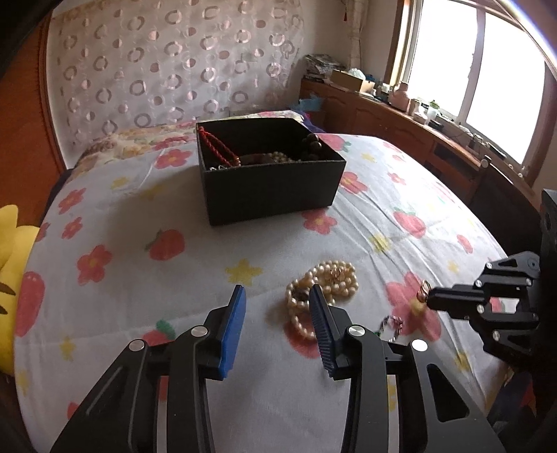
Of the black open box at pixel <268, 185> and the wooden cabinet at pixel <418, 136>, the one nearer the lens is the black open box.
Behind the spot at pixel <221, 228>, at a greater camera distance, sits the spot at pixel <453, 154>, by 68 cm.
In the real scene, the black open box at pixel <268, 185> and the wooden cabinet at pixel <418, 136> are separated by 138 cm, point to point.
